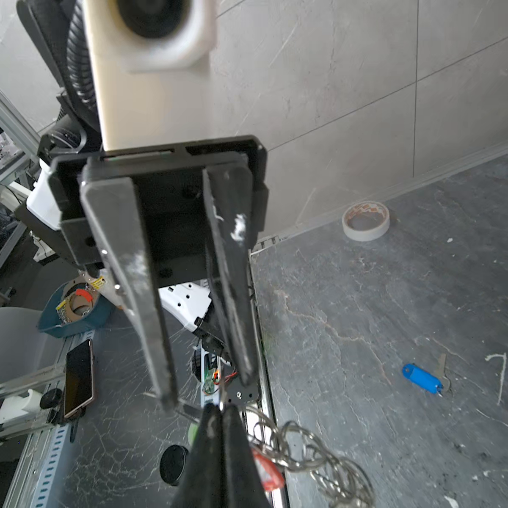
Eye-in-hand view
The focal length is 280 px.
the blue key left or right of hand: Right
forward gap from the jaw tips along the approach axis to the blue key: 8.9 inches
